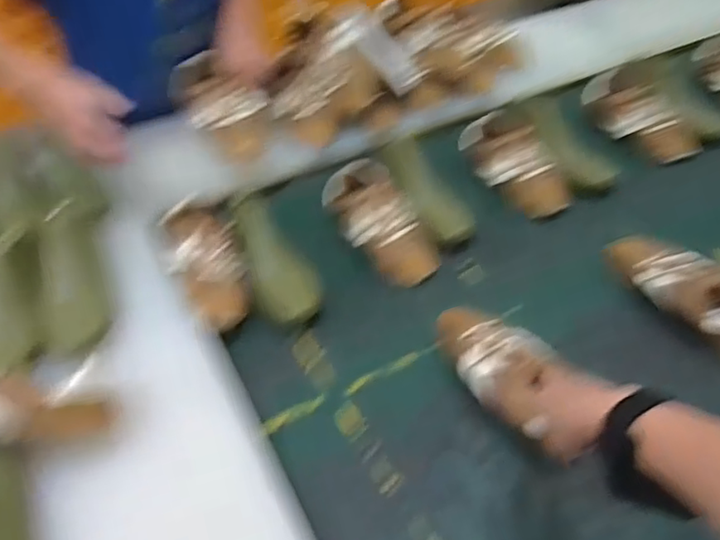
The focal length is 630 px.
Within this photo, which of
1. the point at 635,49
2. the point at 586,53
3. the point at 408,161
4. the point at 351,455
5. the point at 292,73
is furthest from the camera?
the point at 586,53

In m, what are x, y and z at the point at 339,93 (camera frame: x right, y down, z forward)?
(-0.031, -0.298, 1.100)

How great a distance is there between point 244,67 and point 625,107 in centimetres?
66.0

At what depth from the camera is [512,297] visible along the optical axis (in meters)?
0.895

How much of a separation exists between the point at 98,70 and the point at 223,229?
0.345m

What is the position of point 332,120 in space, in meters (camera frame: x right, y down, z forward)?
(-0.043, -0.255, 1.110)

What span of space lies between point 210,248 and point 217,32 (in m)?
0.441

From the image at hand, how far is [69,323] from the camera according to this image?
836 mm

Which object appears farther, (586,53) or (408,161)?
(586,53)

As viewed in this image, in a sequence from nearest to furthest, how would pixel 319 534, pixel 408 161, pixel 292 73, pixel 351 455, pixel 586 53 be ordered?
pixel 319 534
pixel 351 455
pixel 408 161
pixel 292 73
pixel 586 53

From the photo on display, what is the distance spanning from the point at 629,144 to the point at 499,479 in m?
0.733

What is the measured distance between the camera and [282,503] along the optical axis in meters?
0.605

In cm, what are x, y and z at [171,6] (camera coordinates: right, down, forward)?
(-29.2, -41.2, 105.1)

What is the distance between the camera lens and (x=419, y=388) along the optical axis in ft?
2.406

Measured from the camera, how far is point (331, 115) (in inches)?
43.67

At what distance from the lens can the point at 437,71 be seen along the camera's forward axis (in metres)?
1.119

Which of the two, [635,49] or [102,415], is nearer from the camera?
[102,415]

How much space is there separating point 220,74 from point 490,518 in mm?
807

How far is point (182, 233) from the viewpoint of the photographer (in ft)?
3.091

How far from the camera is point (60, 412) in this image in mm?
628

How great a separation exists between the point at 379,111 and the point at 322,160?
0.452 feet

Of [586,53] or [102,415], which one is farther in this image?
[586,53]

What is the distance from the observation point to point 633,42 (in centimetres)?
130.1
